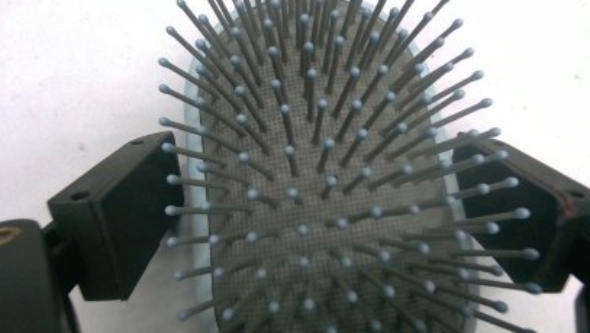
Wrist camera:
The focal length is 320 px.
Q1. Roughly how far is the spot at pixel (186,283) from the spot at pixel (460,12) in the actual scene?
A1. 0.132 m

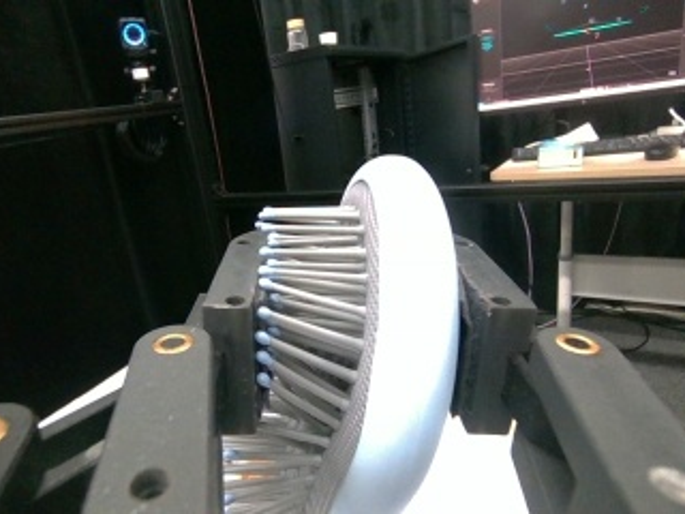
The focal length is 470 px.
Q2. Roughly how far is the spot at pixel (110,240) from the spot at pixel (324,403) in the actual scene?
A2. 1.415 m

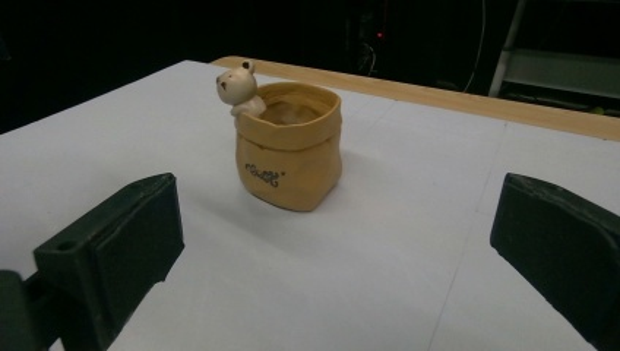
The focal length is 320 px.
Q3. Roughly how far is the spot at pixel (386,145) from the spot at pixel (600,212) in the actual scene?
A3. 0.245 m

